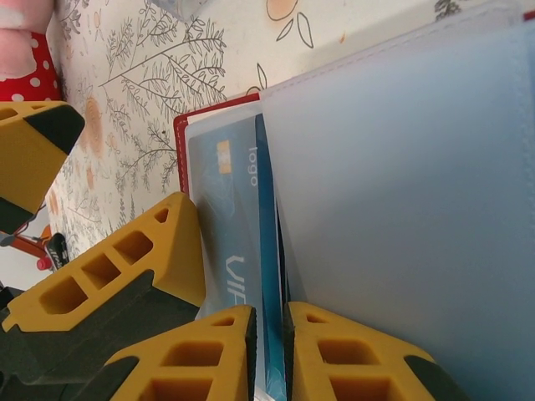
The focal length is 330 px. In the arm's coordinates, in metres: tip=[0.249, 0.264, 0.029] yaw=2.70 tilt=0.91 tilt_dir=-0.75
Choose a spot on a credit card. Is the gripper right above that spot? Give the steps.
Credit card: at (265, 267)
Where the gripper would land: (281, 314)
Offset right in the image ≈ -0.008 m
Offset up in the image ≈ 0.012 m
Image right, in the arm's axes = (cos(yaw), sin(yaw)) = (cos(2.70), sin(2.70)) = (-0.904, 0.427)
Image up, in the arm's axes = (-sin(yaw), cos(yaw)) = (-0.427, -0.904)
Move = offset right × image right + offset up × image up = -0.008 × (-0.904, 0.427) + 0.012 × (-0.427, -0.904) = (0.002, -0.014) m
Target = tip + move = (0.249, 0.264) + (0.002, -0.014) = (0.251, 0.250) m
Distance to move = √(0.002² + (-0.014)²) = 0.014 m
Lined up (within 0.02 m)? 0.014 < 0.02, so yes
